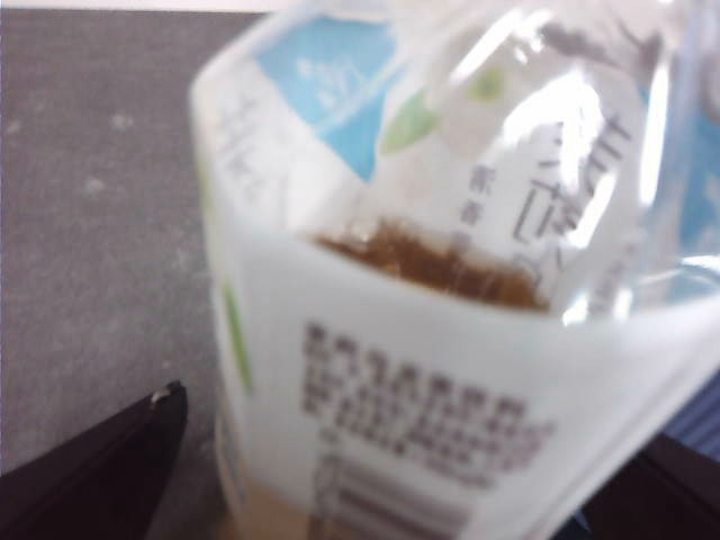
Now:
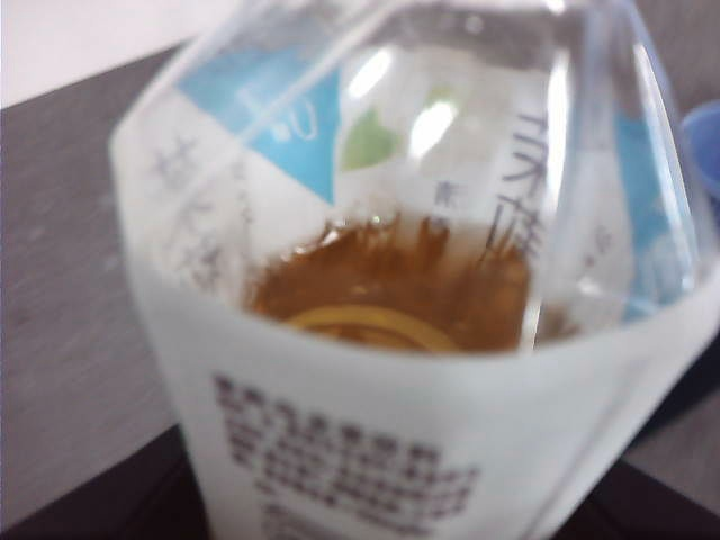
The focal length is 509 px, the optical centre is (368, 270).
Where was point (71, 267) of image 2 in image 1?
[40, 174]
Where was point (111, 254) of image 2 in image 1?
[97, 178]
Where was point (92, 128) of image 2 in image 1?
[132, 55]
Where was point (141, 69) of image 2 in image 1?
[209, 23]
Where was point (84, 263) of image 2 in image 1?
[59, 175]
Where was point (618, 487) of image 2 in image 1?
on the gripper
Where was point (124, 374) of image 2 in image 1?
[51, 321]
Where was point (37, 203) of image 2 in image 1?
[32, 100]
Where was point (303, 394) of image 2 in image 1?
moved
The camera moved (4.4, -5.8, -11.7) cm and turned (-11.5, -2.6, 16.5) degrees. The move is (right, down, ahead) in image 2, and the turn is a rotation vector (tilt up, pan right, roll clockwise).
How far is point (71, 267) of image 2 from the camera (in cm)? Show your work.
In image 1: (40, 174)
Lens distortion: small
Without the rotation = (40, 174) rotated by (11.5, 2.6, -16.5) degrees = (31, 167)
Parallax in y = 167 - 267 = -100 px
Pixels from centre = 167 - 270 = -103 px
Depth = (focal length * move down - pixels from centre * move ahead) / parallax = (509 * (-5.8) - (-103) * (-11.7)) / (-100) = (-2952.2 - 1205.1) / (-100) = -4157.3 / (-100) = 41.6 cm
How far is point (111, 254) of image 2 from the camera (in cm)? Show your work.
In image 1: (97, 178)
Lens distortion: small
Without the rotation = (97, 178) rotated by (11.5, 2.6, -16.5) degrees = (85, 154)
Parallax in y = 154 - 254 = -100 px
Pixels from centre = 154 - 270 = -116 px
Depth = (focal length * move down - pixels from centre * move ahead) / parallax = (509 * (-5.8) - (-116) * (-11.7)) / (-100) = (-2952.2 - 1357.2) / (-100) = -4309.4 / (-100) = 43.1 cm
